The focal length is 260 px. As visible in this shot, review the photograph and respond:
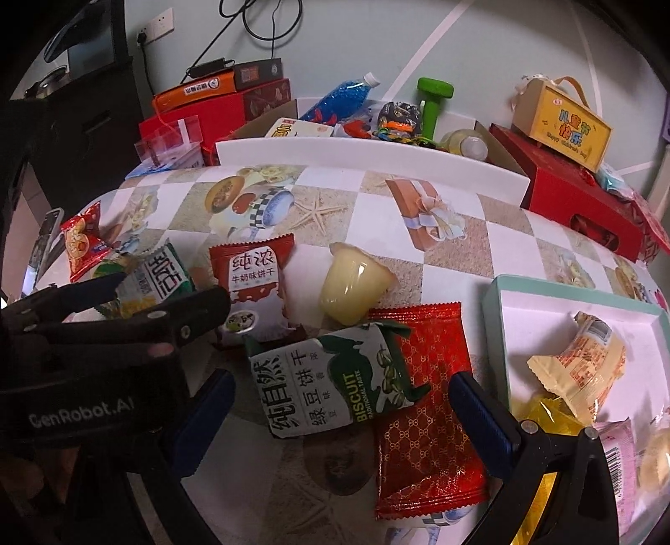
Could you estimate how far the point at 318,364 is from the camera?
0.105 meters

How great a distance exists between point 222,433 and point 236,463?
1.9cm

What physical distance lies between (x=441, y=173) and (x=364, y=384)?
0.254 meters

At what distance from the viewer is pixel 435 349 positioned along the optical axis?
135 millimetres

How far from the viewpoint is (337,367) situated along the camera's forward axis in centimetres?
10.4

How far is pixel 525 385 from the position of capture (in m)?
0.126

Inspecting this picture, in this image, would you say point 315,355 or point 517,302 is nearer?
point 315,355

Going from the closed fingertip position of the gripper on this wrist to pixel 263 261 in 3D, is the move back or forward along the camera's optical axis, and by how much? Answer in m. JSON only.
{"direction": "forward", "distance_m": 0.030}

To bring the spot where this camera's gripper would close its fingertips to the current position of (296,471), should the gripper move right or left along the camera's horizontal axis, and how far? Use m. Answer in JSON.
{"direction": "left", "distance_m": 0.022}

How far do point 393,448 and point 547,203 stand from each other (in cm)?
38.4

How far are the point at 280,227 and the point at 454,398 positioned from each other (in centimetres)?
18.0

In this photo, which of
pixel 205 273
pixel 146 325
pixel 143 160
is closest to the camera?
pixel 146 325

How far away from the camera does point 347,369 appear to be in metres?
0.104

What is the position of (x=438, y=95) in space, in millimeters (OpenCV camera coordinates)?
(189, -382, 354)

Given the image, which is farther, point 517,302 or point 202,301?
point 517,302

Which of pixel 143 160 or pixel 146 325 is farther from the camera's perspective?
pixel 143 160

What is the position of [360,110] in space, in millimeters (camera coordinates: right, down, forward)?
(43, -376, 424)

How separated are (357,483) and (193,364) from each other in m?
0.119

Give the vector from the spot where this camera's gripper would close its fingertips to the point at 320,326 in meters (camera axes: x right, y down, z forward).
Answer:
(-0.012, -0.017, 0.030)

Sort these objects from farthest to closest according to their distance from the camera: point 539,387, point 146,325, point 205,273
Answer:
point 205,273 → point 539,387 → point 146,325

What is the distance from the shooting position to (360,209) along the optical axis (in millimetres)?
213

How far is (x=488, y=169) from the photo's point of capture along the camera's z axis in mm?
235

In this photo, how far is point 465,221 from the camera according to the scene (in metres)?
0.208

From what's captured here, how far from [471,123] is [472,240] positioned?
42.8 centimetres

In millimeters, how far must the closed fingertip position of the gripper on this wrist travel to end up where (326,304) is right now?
38

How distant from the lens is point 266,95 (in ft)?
1.243

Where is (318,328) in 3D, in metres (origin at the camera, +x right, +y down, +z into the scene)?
(-0.013, 0.020, 0.158)
